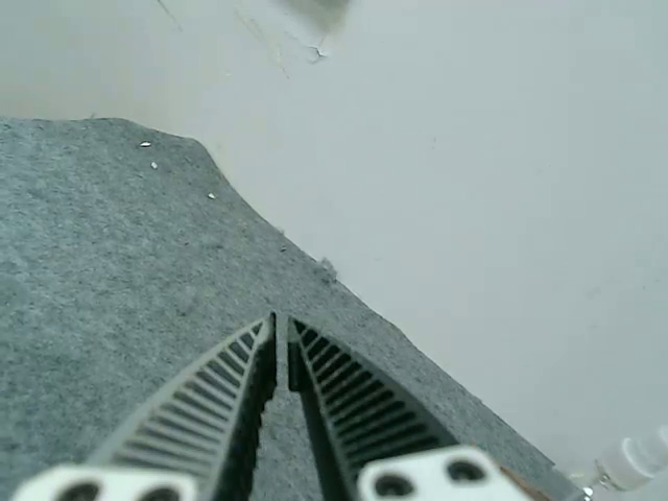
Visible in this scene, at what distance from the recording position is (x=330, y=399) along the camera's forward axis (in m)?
0.10

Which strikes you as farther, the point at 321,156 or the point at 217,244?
the point at 321,156

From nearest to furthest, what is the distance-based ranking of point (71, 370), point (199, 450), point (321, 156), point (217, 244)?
point (199, 450) < point (71, 370) < point (217, 244) < point (321, 156)

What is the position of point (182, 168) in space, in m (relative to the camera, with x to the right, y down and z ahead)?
(-0.150, -0.086, 0.475)

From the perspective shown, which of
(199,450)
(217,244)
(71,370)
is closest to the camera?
(199,450)

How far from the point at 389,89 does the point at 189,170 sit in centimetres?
24.1

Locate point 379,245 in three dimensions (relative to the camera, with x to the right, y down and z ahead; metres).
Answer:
(0.059, -0.010, 0.573)

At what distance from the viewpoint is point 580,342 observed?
49.7cm

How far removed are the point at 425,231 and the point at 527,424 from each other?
0.802 feet

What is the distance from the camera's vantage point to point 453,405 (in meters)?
0.50

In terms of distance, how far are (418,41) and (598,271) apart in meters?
0.31

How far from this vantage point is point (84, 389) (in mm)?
242

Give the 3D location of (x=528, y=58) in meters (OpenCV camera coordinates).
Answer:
(0.197, -0.194, 0.472)

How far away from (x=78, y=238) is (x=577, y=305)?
46.4 cm

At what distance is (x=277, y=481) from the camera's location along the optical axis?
0.859 ft

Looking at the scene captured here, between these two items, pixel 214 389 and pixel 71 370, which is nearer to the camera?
pixel 214 389

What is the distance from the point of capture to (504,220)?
0.51 m

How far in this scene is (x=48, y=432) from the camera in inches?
8.54

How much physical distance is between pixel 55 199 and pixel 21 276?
84mm

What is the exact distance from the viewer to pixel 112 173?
40.0 centimetres

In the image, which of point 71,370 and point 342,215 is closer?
point 71,370

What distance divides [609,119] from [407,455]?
47.3cm

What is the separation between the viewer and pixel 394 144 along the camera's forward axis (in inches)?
21.46
